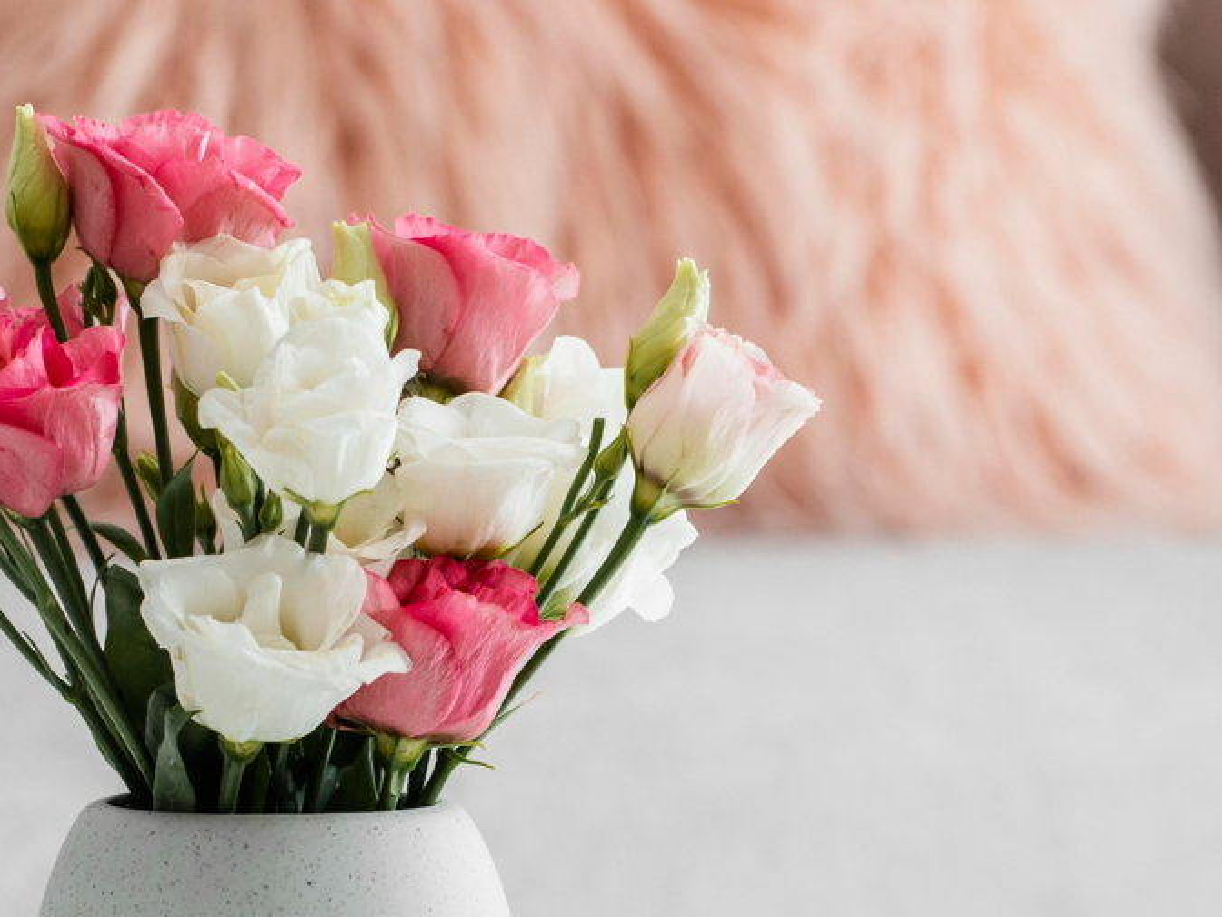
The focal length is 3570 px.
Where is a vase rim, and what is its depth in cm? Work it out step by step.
Position in the image: (271, 817)
Edges: (86, 810), (460, 814)
Span in pixels = sqrt((460 - 86)^2 + (814 - 810)^2) = 374 px
Physical span ≈ 9.9 cm
Depth = focal length * physical span / span in pixels = 3570 * 9.9 / 374 = 94.5 cm
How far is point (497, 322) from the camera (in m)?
0.90
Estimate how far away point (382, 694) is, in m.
0.86
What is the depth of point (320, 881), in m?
0.90
